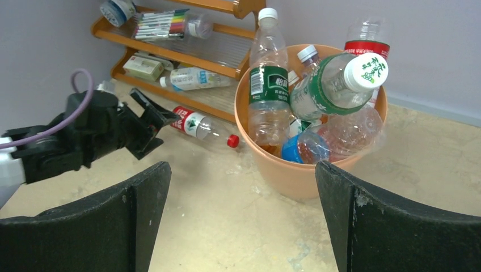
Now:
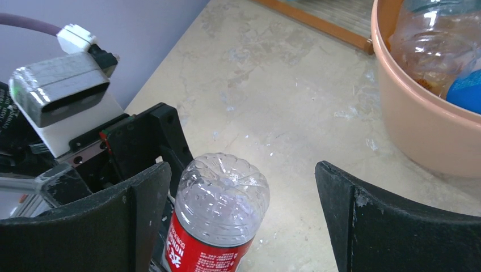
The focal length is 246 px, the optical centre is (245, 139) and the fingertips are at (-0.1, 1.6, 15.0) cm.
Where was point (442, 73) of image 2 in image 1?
[276, 141]
